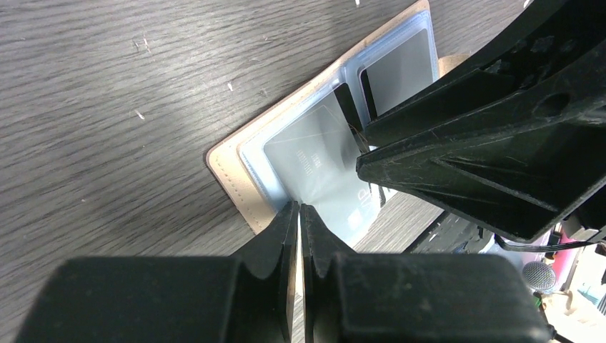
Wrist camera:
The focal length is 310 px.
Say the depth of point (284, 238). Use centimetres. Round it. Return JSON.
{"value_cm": 10}
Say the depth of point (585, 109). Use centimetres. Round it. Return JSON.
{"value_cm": 9}
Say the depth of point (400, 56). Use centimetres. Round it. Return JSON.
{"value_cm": 18}
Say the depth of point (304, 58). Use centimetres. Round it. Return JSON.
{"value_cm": 14}
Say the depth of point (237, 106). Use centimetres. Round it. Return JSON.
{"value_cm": 12}
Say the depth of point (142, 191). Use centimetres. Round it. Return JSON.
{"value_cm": 11}
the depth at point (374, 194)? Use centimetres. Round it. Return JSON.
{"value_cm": 19}
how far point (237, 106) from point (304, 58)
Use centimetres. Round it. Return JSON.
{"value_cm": 4}
